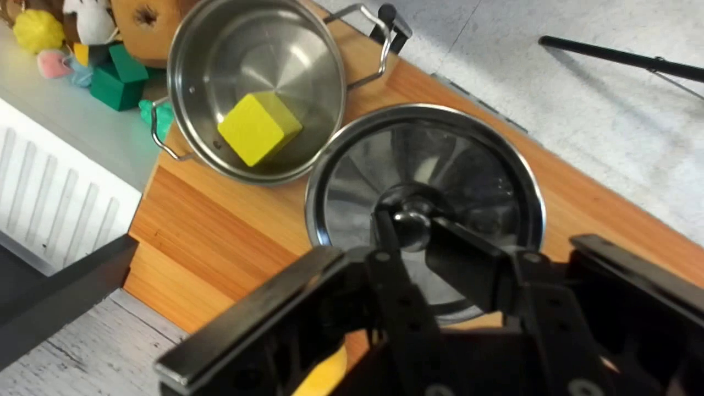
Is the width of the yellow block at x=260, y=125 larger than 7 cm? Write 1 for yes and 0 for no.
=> 0
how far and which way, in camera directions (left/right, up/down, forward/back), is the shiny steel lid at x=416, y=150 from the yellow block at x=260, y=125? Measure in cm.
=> right 7.7 cm, then down 1.9 cm, then back 4.5 cm
